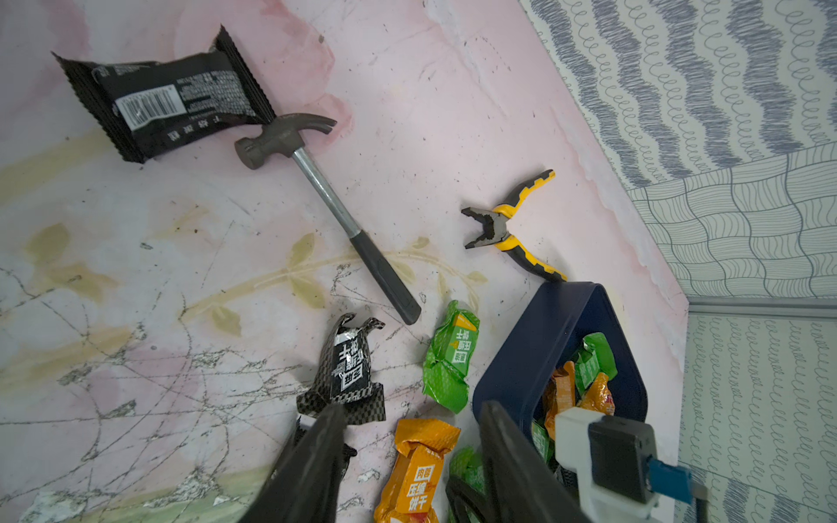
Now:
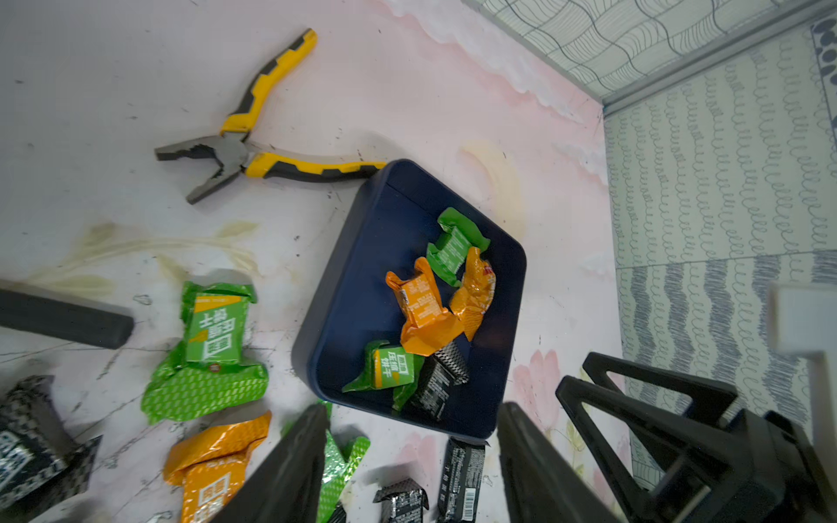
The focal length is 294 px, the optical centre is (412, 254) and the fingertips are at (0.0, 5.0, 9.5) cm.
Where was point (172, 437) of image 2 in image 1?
[400, 412]
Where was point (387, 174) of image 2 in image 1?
[591, 292]
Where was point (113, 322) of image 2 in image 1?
[416, 306]
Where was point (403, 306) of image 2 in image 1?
[549, 395]
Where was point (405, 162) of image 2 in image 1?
[600, 287]
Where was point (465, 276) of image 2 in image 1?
[587, 394]
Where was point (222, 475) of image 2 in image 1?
[430, 464]
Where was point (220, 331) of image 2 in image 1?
[463, 347]
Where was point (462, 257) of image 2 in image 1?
[592, 377]
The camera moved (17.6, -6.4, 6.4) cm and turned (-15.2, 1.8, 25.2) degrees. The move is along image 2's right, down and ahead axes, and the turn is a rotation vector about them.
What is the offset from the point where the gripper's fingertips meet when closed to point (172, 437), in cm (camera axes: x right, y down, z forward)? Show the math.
Same point in image 1: (400, 412)
Lens distortion: small
Without the rotation = (400, 412) rotated by (15.2, -1.8, -25.2) degrees = (439, 317)
Disparity in x = 439 − 172 = 267 px
Pixels from centre = 439 − 412 = 27 px
Depth = (focal length × move right − pixels from centre × move ahead) ÷ disparity = (294 × 17.6 − 27 × 6.4) ÷ 267 = (5174.4 − 172.8) ÷ 267 = 5001.6 ÷ 267 = 18.7 cm
Right of the camera ≈ -15.3 cm
Down from the camera ≈ 11.0 cm
From the fingertips = (right, down, depth) − fingertips = (-15.3, 11.0, 18.7) − (0.0, 5.0, 9.5) = (-15.3, 6.0, 9.2) cm
Between the fingers? no
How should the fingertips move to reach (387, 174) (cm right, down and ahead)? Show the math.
Same point in image 1: (591, 292)
Lens distortion: small
Without the rotation = (591, 292) rotated by (15.2, -1.8, -25.2) degrees = (567, 136)
Disparity in x = 567 − 387 = 180 px
Pixels from centre = 567 − 412 = 155 px
Depth = (focal length × move right − pixels from centre × move ahead) ÷ disparity = (294 × 17.6 − 155 × 6.4) ÷ 180 = (5174.4 − 992) ÷ 180 = 4182.4 ÷ 180 = 23.2 cm
Right of the camera ≈ -2.0 cm
Down from the camera ≈ -5.9 cm
From the fingertips = (right, down, depth) − fingertips = (-2.0, -5.9, 23.2) − (0.0, 5.0, 9.5) = (-2.0, -10.9, 13.7) cm
Between the fingers? no
